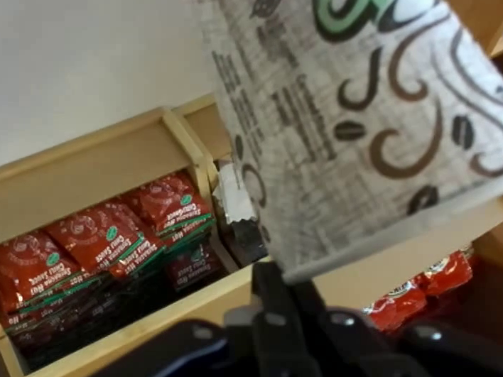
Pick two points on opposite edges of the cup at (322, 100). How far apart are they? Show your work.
Actual span ≈ 6.3 cm
Edge pixels: (230, 137), (473, 40)
Span in the image = √((473 − 230)² + (137 − 40)²) = 262 px
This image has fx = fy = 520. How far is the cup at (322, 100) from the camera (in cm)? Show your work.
Depth = focal length × actual span ÷ span in the image = 520 × 6.3 ÷ 262 = 12.5 cm
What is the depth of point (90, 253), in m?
0.31
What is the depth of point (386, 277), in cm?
30.0
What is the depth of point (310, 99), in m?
0.13
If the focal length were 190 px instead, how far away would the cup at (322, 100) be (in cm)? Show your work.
Depth = focal length × actual span ÷ span in the image = 190 × 6.3 ÷ 262 = 4.6 cm
